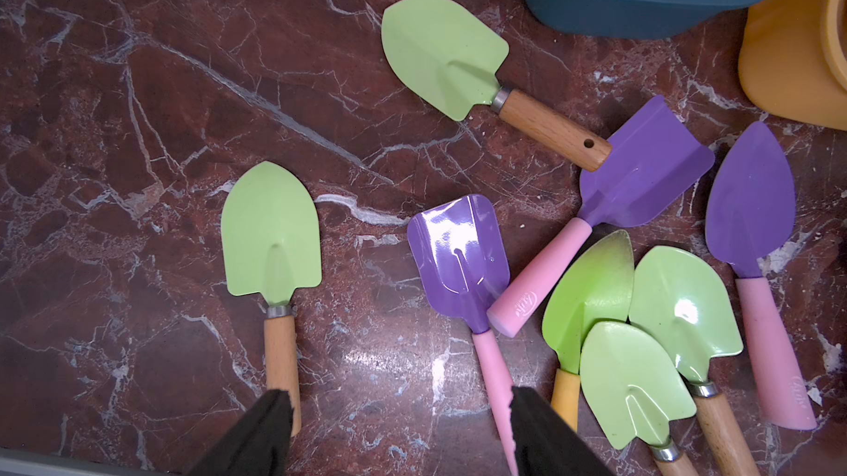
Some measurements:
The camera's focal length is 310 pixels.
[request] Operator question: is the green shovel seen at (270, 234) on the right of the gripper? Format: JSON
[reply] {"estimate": false}
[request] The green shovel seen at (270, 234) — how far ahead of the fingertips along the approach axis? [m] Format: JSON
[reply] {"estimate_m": 0.156}
